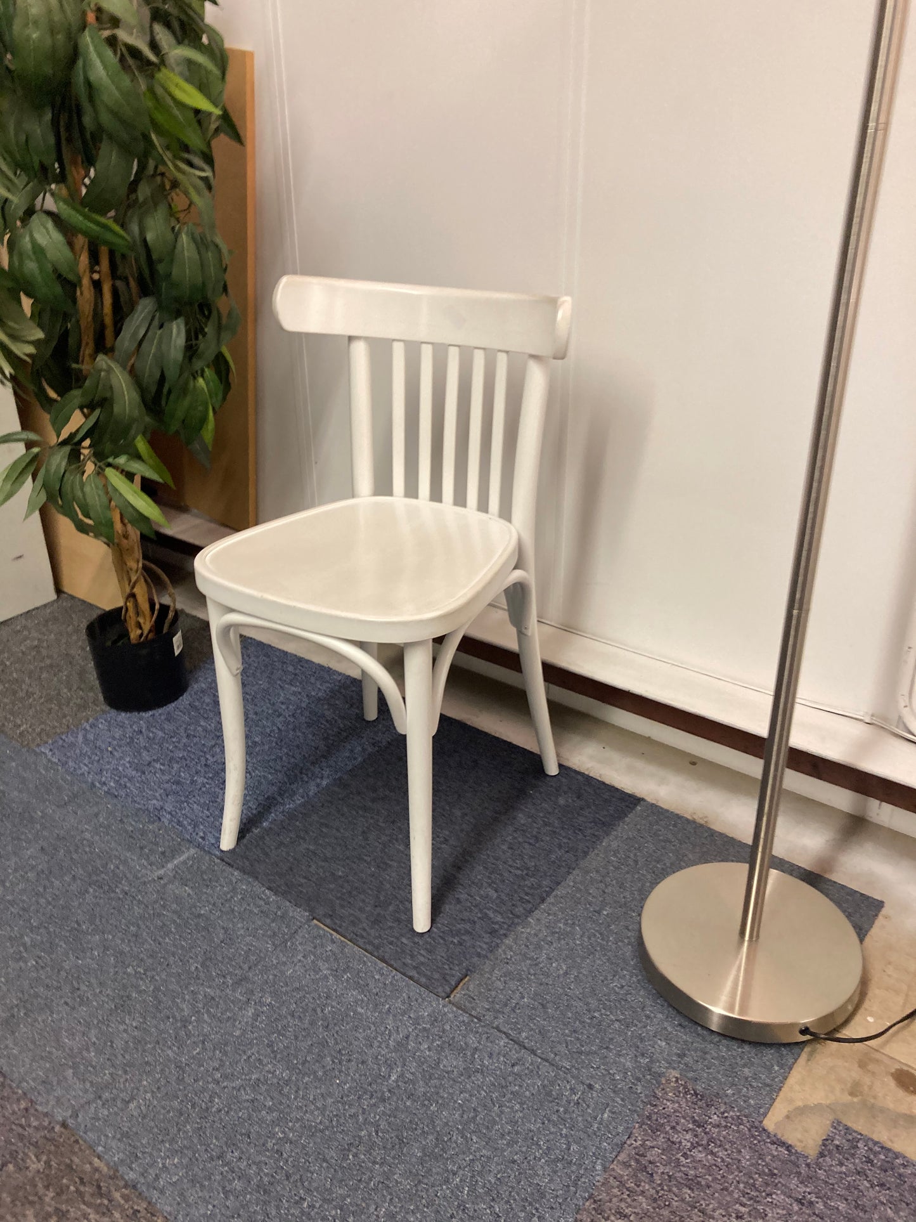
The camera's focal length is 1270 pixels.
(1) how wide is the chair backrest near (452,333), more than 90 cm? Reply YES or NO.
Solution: NO
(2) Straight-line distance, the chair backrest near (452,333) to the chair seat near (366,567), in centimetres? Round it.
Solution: 40 cm
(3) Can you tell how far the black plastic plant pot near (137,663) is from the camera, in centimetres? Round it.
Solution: 224 cm
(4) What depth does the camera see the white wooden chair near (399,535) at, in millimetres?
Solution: 1875 mm
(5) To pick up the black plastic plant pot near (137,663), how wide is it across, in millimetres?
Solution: 207 mm
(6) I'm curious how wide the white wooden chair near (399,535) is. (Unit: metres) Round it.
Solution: 0.47 m
